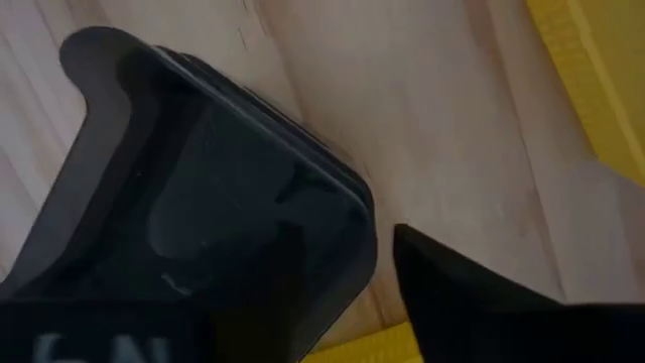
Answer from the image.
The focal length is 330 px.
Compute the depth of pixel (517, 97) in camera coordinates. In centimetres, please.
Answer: 21.5 cm
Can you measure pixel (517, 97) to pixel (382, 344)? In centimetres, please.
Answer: 19.8 cm
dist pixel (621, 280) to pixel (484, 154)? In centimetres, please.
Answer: 13.7 cm
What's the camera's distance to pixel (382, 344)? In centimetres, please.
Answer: 24.2 cm
